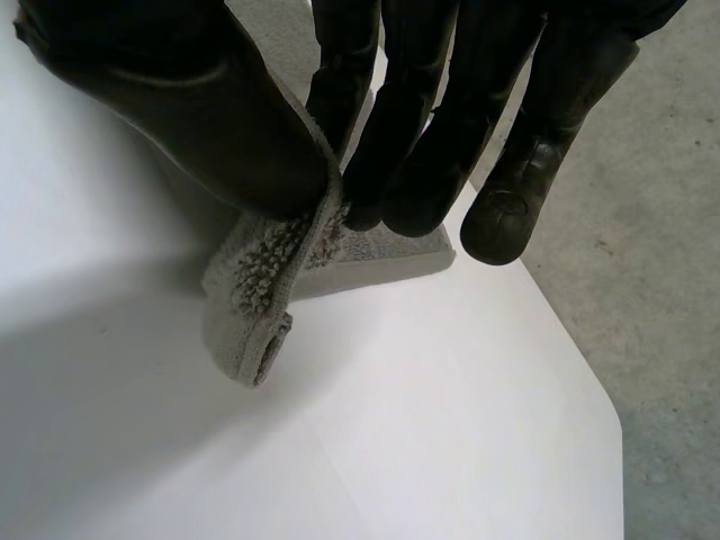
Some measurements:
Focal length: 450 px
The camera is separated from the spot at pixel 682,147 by 0.555m.
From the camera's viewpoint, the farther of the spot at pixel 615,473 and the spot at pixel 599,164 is the spot at pixel 599,164.
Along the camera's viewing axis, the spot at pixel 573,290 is 0.655m out.
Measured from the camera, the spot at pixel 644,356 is 0.626m away.
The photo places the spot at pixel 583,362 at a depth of 0.650m.
